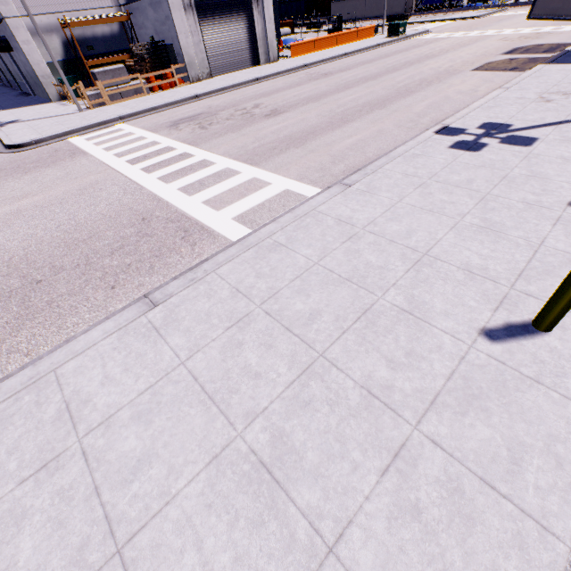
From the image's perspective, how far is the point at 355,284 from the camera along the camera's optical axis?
443 centimetres

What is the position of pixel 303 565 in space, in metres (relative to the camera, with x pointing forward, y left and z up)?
(2.25, -0.14, -2.21)

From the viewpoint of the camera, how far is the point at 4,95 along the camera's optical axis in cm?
3111

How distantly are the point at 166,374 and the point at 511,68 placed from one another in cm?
2133

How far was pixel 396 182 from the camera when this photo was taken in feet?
21.9

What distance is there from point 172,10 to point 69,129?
37.8 feet

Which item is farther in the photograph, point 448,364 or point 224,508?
point 448,364

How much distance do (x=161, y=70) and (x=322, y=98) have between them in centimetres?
1285

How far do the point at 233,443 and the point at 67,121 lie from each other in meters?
21.0

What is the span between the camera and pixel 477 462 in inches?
103

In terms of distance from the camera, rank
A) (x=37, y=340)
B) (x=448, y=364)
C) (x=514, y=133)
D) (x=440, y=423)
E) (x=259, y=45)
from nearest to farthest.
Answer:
(x=440, y=423) → (x=448, y=364) → (x=37, y=340) → (x=514, y=133) → (x=259, y=45)

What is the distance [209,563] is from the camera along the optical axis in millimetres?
2322

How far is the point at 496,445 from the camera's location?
8.82 ft

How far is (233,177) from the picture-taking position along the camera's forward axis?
8625mm

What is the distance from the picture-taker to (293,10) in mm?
68000

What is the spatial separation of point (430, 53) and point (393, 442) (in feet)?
90.6

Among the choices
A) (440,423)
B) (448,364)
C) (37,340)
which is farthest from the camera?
(37,340)

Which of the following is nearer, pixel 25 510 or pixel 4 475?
pixel 25 510

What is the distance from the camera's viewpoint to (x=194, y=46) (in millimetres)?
20672

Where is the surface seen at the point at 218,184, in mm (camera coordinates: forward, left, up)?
(8367, 1974, 2968)

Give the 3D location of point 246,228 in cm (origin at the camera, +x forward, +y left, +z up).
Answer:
(643, 87, 128)

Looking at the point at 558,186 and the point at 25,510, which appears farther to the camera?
the point at 558,186

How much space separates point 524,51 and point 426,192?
2067 centimetres
